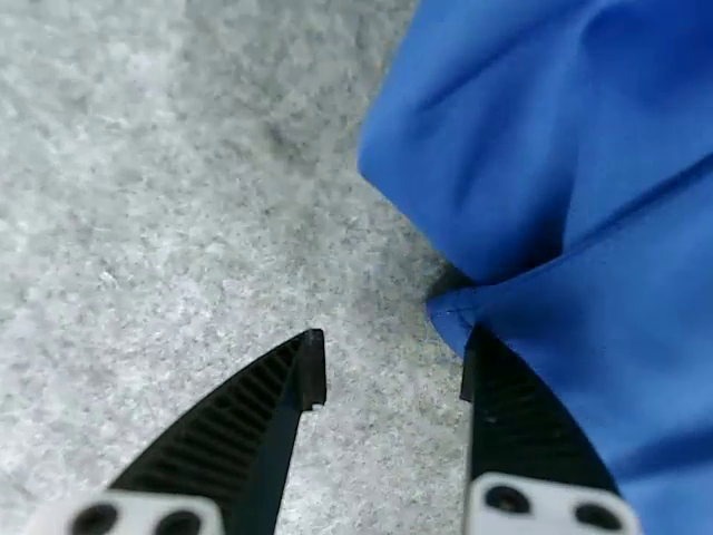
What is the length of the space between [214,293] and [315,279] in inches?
1.08

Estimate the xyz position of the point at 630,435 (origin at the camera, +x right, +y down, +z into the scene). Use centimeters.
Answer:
(7.8, 4.7, 13.9)

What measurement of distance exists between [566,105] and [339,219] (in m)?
0.057

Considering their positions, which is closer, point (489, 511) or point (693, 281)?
point (489, 511)

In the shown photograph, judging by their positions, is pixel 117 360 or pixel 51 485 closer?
pixel 117 360

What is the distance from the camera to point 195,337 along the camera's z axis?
0.460ft

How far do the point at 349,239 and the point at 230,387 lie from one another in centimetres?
4.6

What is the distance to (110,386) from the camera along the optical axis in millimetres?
148

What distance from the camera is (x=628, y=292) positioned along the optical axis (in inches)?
4.84

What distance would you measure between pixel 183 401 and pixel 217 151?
0.076m

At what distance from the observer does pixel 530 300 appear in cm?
12.2

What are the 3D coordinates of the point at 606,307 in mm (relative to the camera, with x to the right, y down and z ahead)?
(64, 11, 124)

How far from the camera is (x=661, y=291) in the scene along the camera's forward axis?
0.402 feet

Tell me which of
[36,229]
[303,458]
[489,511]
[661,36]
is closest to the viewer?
[489,511]

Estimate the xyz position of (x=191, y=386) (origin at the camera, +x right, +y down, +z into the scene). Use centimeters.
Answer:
(-4.4, 3.6, 14.7)

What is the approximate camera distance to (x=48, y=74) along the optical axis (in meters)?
0.112

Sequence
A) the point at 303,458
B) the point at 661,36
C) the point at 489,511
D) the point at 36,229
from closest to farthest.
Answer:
1. the point at 489,511
2. the point at 661,36
3. the point at 36,229
4. the point at 303,458

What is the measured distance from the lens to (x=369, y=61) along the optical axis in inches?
4.32

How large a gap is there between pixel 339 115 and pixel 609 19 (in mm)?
59

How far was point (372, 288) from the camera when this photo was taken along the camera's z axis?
0.132 m

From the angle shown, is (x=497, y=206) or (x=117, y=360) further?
(x=117, y=360)

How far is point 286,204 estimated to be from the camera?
12.3 cm

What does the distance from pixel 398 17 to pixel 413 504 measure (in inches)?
5.63
